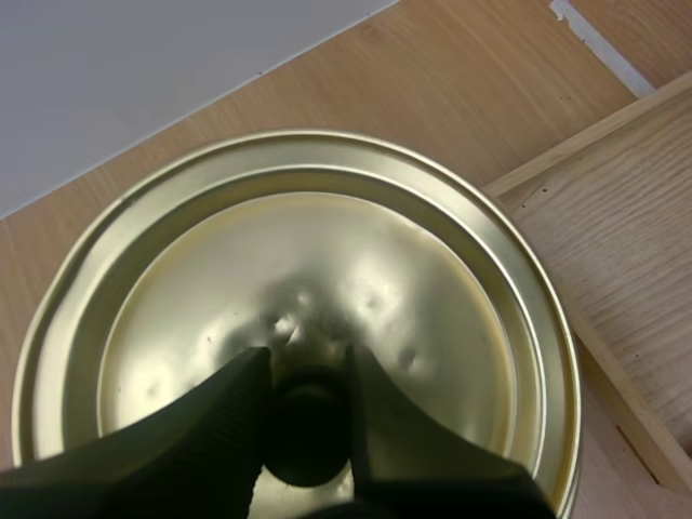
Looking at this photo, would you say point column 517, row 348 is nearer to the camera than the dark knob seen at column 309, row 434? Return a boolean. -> false
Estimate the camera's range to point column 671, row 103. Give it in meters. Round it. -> Point column 671, row 103 sits about 0.22 m away.
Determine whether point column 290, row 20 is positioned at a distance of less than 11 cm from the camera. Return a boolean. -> false
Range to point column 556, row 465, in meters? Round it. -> Point column 556, row 465 sits about 0.13 m away.
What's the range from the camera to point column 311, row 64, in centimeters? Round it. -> Roughly 27 cm from the viewpoint.
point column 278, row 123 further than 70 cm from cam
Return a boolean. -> false
